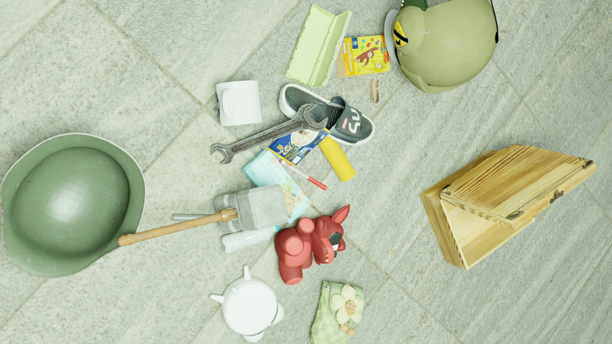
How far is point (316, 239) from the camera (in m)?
0.986
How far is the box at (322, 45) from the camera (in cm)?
101.7
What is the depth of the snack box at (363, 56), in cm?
108.3
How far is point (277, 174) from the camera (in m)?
1.004
